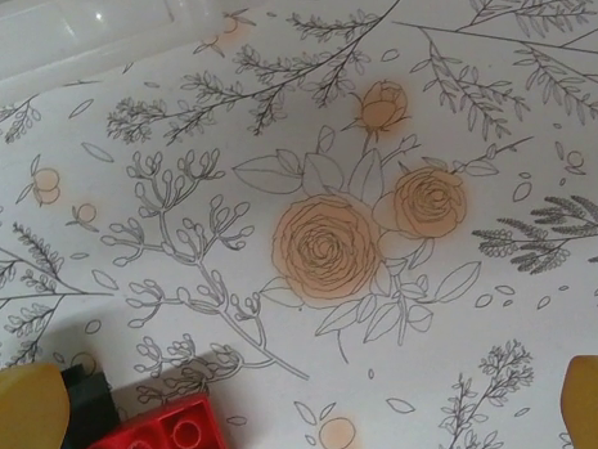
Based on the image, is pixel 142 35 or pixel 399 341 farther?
pixel 399 341

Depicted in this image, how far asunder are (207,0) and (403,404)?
15.1 cm

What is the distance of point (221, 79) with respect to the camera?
0.189 m

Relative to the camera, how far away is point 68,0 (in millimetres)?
148

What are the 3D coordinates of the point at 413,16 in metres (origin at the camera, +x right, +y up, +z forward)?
(0.044, 0.080, 0.187)

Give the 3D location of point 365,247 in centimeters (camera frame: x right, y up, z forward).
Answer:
(2.4, -0.8, 18.3)

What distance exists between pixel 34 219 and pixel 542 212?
0.188m

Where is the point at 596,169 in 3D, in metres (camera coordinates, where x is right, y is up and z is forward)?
(0.110, 0.020, 0.181)

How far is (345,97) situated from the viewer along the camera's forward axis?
187 millimetres

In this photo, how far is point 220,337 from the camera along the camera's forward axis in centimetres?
18.3

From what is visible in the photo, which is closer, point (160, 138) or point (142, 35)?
point (142, 35)

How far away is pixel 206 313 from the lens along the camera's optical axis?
18.4 centimetres

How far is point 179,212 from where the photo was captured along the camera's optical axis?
18.7 cm

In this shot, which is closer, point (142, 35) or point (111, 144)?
point (142, 35)

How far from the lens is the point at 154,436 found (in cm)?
16.3

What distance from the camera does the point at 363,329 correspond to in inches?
7.15

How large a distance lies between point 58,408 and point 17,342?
0.109m

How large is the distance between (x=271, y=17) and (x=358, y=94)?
0.045 m

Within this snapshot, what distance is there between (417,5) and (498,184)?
2.95 inches

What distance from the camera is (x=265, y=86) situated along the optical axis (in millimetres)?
188

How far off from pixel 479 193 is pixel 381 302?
0.176ft
